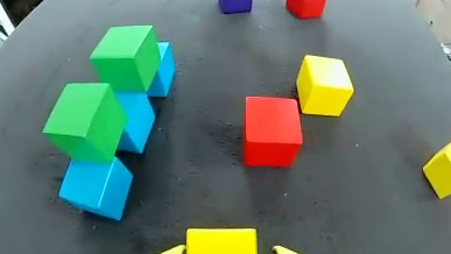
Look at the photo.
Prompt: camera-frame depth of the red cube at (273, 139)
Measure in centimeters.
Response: 12.9 centimeters

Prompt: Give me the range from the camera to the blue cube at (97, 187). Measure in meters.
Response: 0.114 meters

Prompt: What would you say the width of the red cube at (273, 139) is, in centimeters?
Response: 3.1 centimeters

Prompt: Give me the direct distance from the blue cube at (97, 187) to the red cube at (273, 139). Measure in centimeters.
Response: 9.6 centimeters

